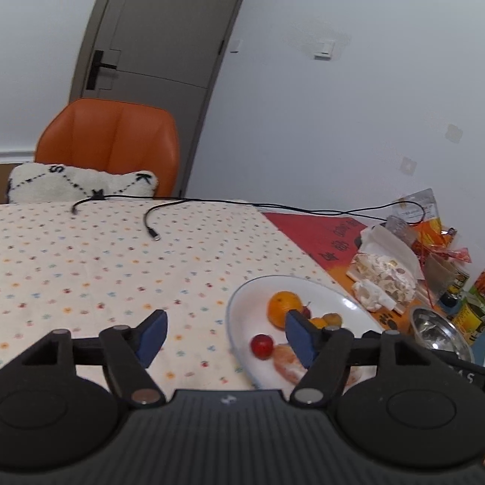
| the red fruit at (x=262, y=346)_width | 2.4 centimetres |
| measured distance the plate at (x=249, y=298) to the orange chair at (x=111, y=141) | 75.9 centimetres |
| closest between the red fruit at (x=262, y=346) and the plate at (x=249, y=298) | the red fruit |
